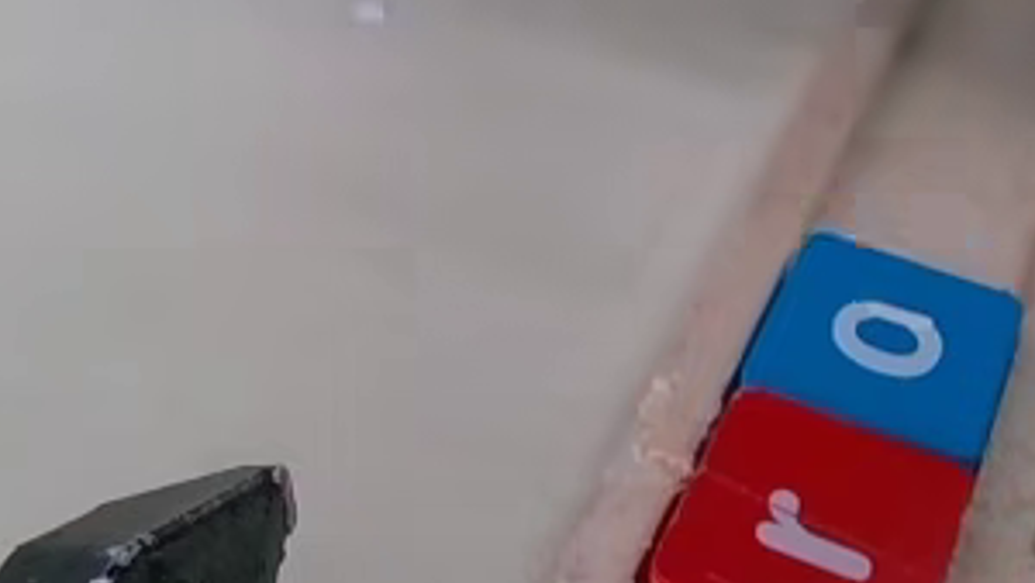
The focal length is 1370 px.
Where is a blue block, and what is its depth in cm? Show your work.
Position in the image: (898, 346)
Edge pixels: (771, 304), (1006, 384)
Size in the image = sqrt((1006 - 771)^2 + (384 - 304)^2) = 248 px
Real size ≈ 3.2 cm
Distance from the camera = focal length * real size / size in the image = 1370 * 3.2 / 248 = 17.7 cm
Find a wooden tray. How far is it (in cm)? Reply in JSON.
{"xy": [998, 129], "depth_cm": 21.6}
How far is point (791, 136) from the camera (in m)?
0.208
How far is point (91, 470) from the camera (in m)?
0.164
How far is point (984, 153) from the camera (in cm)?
21.2
